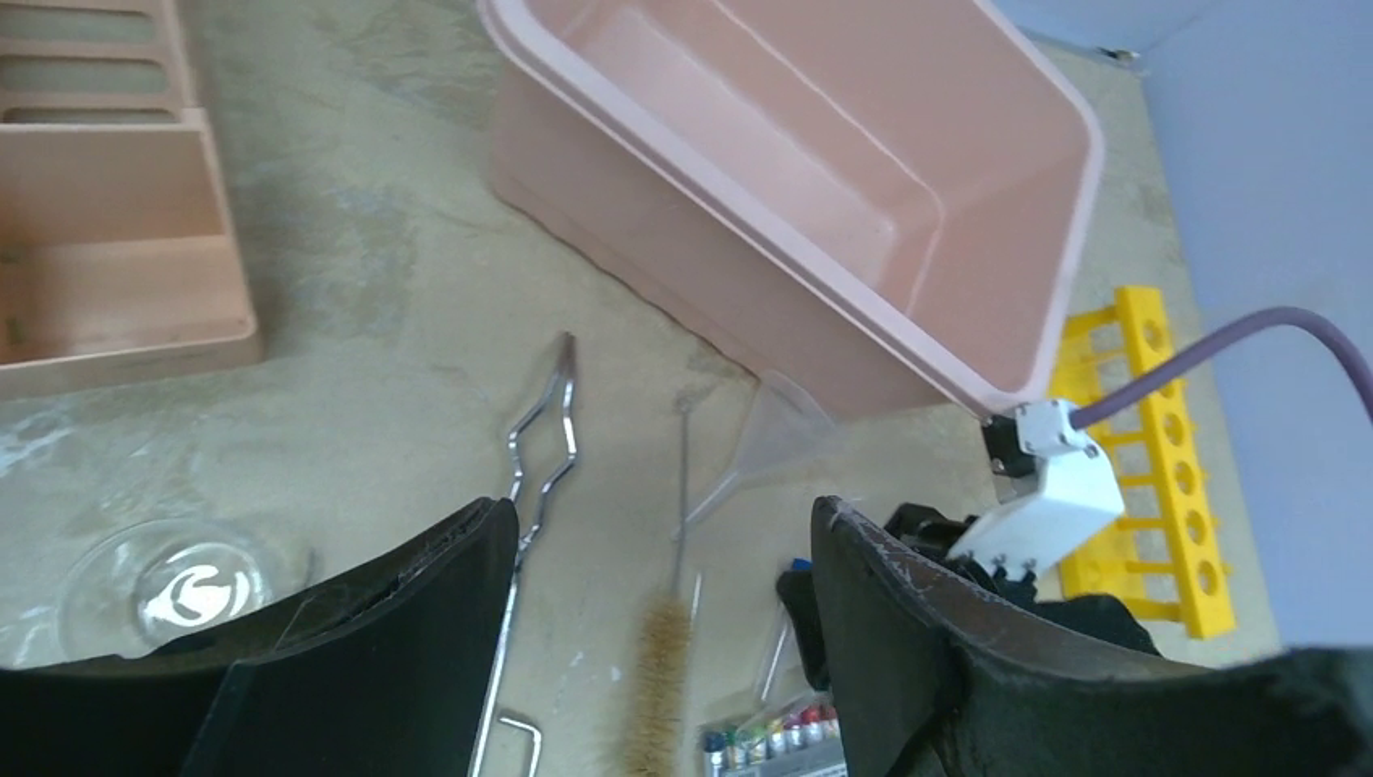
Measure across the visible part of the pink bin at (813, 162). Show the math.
Real size: about 29.9 cm
Edges: (518, 208), (1090, 208)
Apparent size = 1090 - 518 = 572 px
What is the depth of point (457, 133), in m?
0.37
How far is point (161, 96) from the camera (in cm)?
30.6
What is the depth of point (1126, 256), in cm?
63.4
